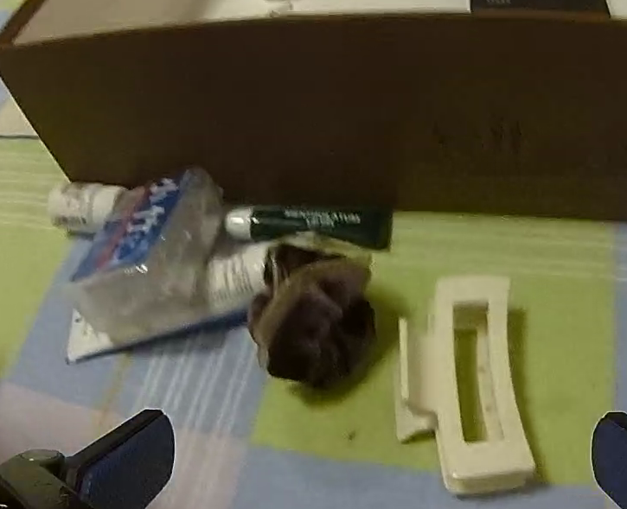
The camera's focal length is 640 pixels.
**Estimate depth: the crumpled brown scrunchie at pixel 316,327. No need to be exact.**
about 10 inches

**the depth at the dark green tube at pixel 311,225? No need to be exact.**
about 12 inches

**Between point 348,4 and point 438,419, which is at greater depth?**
point 348,4

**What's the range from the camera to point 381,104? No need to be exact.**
about 10 inches

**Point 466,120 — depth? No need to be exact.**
about 10 inches

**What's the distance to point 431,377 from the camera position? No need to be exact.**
about 9 inches

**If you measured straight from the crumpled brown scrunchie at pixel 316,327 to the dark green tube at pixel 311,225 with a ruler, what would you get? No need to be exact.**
about 3 inches

